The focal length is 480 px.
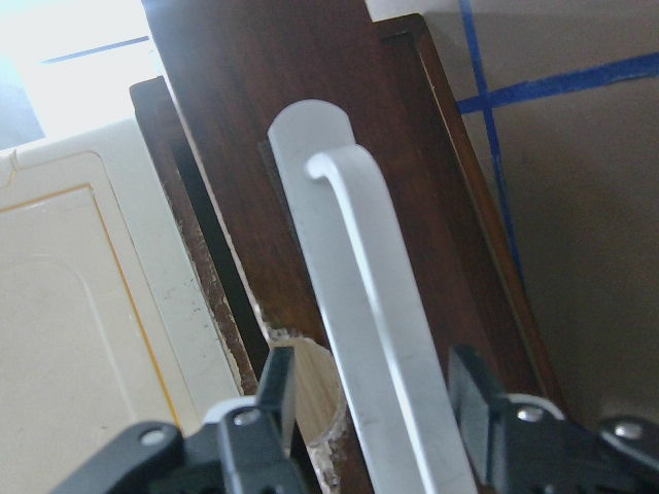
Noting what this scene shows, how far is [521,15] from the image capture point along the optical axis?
0.830ft

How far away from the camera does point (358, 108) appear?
172 mm

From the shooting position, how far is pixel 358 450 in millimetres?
168

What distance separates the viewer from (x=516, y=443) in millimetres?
94

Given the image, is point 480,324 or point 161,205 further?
point 161,205

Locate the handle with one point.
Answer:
(370, 308)

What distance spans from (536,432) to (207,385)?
0.233 meters

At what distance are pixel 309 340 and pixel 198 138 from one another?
7.8 centimetres

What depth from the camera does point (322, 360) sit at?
0.167m

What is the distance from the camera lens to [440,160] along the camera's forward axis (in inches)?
13.05

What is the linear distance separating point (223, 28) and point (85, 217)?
0.174 metres

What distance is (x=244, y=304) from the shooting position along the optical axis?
0.961ft

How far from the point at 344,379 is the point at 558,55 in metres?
0.194

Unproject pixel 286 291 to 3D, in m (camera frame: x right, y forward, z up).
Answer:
(-0.017, 0.165, -0.016)

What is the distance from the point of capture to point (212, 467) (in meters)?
0.100

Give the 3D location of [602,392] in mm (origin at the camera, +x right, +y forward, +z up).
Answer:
(167, 304, -93)

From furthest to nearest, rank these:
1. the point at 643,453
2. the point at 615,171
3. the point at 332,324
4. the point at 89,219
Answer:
the point at 89,219 > the point at 615,171 > the point at 332,324 > the point at 643,453

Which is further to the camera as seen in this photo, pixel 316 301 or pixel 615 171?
pixel 615 171
